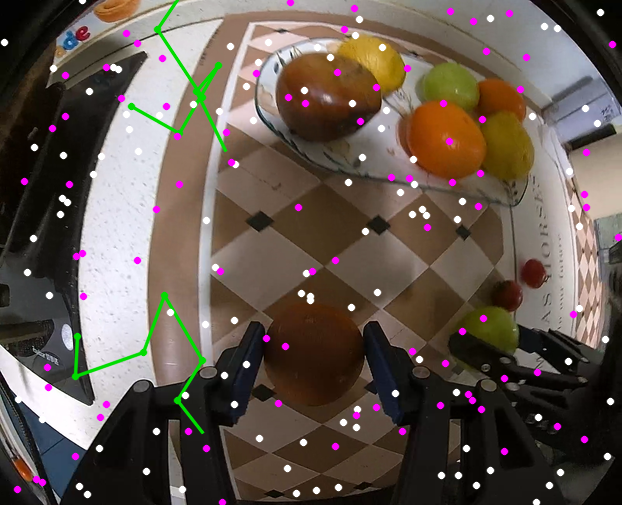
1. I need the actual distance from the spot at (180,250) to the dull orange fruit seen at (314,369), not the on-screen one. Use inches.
Roughly 4.6 inches.
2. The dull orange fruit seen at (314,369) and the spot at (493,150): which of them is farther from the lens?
The spot at (493,150).
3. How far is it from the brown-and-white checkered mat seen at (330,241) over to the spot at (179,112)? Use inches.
Roughly 6.8 inches.
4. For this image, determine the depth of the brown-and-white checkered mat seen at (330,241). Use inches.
Roughly 6.3 inches.
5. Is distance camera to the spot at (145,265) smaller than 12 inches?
Yes.
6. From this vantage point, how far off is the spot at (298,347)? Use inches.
Roughly 4.1 inches.
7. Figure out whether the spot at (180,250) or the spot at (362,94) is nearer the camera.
The spot at (362,94).
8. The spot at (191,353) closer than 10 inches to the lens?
Yes.
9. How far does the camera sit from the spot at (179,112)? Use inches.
Roughly 6.0 inches.
